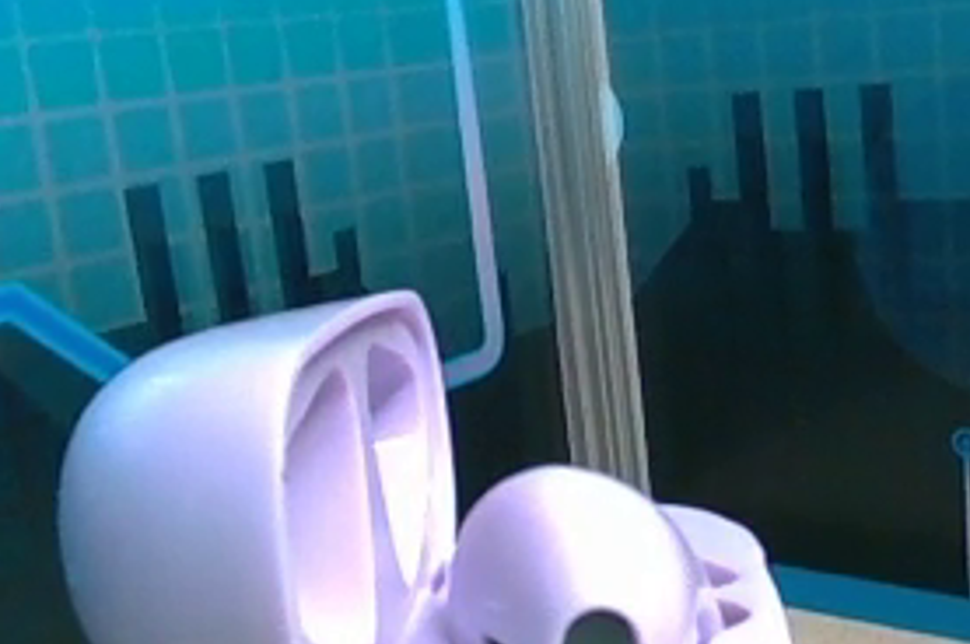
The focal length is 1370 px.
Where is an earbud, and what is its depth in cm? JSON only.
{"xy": [572, 607], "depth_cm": 6.1}
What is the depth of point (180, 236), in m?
0.694
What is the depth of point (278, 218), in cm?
74.0
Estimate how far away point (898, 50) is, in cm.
76.2
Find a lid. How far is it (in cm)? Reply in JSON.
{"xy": [253, 512], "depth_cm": 6.5}
